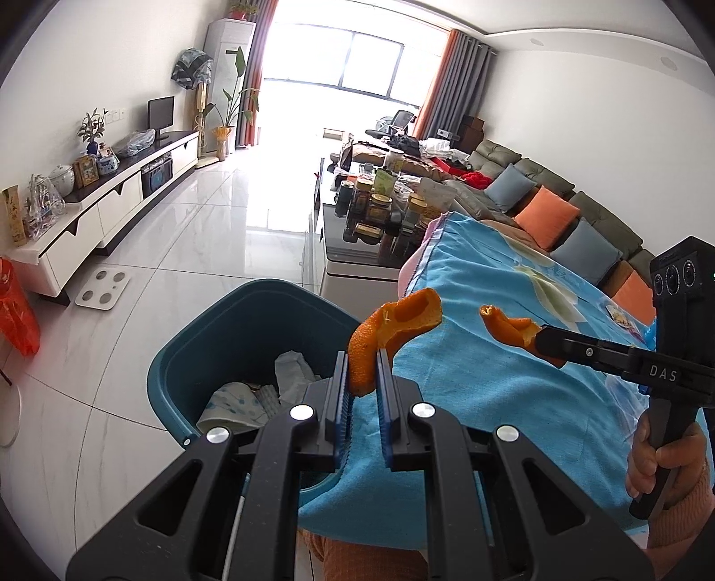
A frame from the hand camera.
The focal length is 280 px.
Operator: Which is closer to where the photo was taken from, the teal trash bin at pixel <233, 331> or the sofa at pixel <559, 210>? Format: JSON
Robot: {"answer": "teal trash bin"}
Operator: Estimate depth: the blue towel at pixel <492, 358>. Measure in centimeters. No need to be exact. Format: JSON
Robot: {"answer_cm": 20}
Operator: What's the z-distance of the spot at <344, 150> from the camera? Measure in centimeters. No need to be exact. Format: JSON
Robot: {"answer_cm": 144}
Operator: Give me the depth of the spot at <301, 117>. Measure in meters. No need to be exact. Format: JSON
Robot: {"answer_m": 3.89}
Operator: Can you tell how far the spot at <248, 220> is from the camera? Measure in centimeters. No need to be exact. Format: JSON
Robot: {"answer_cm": 165}
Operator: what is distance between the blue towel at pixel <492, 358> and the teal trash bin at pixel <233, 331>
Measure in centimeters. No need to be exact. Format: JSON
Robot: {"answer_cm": 24}
